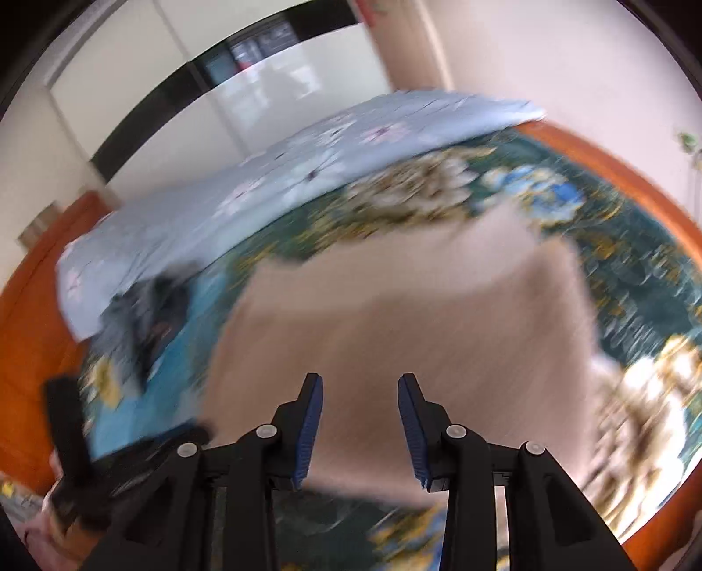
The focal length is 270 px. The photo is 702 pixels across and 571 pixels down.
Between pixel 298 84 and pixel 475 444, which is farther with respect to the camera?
pixel 298 84

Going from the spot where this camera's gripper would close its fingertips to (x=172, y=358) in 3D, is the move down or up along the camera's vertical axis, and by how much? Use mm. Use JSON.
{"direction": "down", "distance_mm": 81}

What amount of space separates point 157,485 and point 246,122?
1722mm

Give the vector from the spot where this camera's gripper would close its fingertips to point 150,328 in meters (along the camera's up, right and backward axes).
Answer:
(-0.013, -0.465, -0.345)

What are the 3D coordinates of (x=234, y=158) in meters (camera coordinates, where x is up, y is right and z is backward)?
(0.906, -0.737, -1.333)

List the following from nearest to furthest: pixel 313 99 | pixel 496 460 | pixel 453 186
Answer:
pixel 496 460 → pixel 453 186 → pixel 313 99

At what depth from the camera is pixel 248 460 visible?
6.2cm

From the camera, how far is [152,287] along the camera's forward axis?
480 mm

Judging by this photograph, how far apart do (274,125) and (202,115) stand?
1.544 ft

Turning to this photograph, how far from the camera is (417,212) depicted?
17.06 inches

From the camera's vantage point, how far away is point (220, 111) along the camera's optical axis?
110.8 cm

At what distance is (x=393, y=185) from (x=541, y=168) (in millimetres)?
316

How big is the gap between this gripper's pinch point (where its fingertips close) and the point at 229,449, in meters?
0.072

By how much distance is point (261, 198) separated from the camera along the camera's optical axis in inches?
25.01

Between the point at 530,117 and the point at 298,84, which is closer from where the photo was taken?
the point at 530,117

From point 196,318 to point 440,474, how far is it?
62.0 centimetres

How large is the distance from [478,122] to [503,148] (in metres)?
0.144

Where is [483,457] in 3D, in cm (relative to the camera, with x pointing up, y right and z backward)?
(-4.4, 3.7, -6.2)

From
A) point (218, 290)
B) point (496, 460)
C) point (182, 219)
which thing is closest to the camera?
point (496, 460)

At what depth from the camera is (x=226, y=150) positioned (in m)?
1.284

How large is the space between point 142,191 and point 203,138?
56.9cm

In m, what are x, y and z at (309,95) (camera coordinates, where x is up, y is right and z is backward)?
(1.241, -0.265, -1.197)

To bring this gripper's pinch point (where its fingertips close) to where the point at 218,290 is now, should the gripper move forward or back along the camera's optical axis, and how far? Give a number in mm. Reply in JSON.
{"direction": "forward", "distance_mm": 438}

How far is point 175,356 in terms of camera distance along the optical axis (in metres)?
0.498

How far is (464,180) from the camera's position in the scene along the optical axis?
436 mm

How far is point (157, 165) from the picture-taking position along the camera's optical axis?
1.180 meters

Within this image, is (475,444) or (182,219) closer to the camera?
(475,444)
